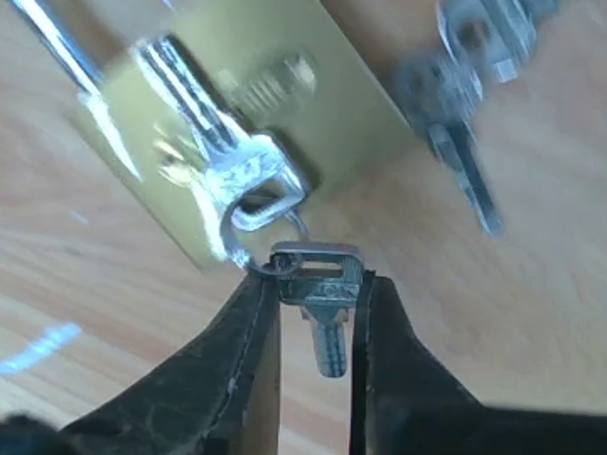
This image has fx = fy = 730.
Depth-wise, the spot at pixel 515,295 or the small silver key at 321,289: which comes first?
Answer:
the small silver key at 321,289
what is distance of the spot at pixel 484,230 to the camera
Answer:
about 16.1 centimeters
distance camera the spot at pixel 53,176
Answer:
about 16.9 centimeters
In this picture, how far from the camera is the spot at pixel 91,327?
Answer:
about 18.6 centimeters
Where along the depth axis is the spot at pixel 574,309, counting from the camera?
Answer:
about 16.6 centimeters
Tell me if the spot at pixel 358,189 is beyond 9 centimeters from the camera.
Answer:
yes
